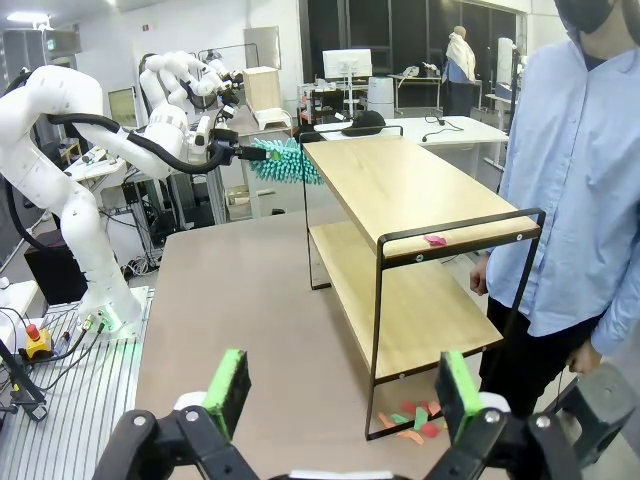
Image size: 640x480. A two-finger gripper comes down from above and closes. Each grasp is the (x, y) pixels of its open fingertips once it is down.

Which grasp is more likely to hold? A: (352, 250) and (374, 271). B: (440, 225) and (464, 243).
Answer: B

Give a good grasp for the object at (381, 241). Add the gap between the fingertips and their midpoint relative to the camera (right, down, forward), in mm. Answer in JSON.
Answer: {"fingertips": [[413, 225], [452, 250]], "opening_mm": 56, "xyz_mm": [112, -11, 343]}

